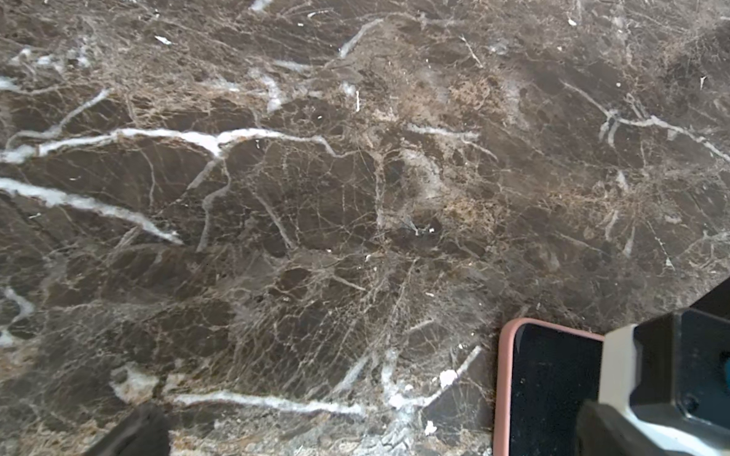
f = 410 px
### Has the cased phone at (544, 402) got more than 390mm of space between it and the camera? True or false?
false

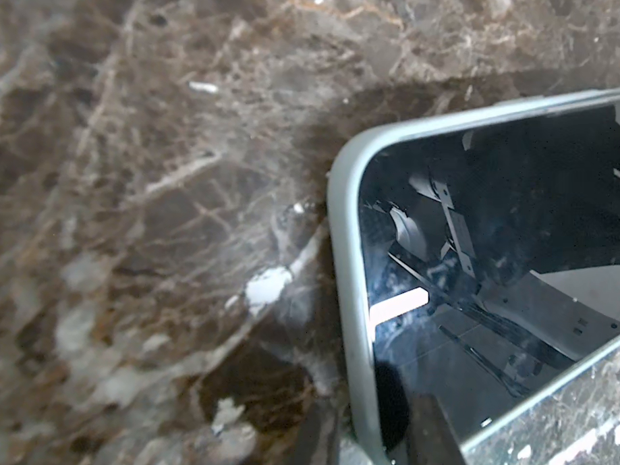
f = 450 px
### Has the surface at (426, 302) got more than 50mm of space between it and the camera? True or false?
true

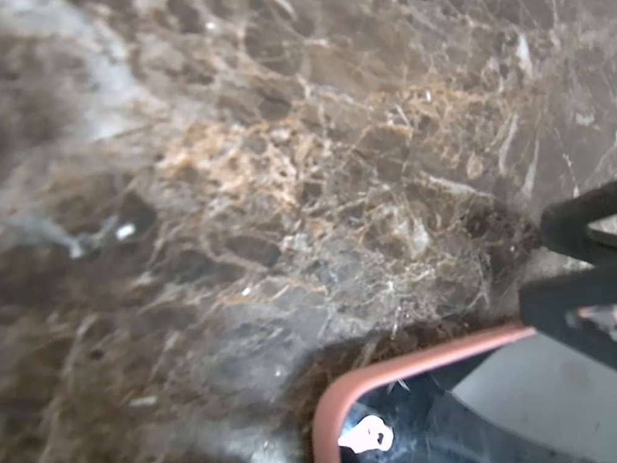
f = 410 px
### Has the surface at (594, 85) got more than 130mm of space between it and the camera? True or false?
true

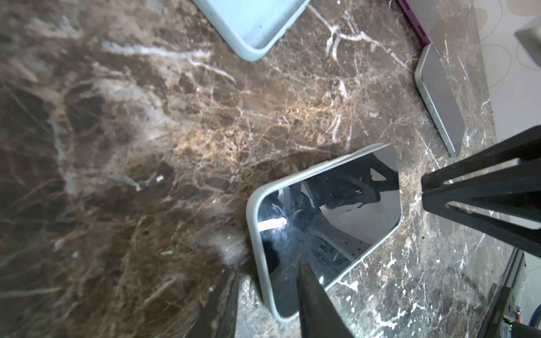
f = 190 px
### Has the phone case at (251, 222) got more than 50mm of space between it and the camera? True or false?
true

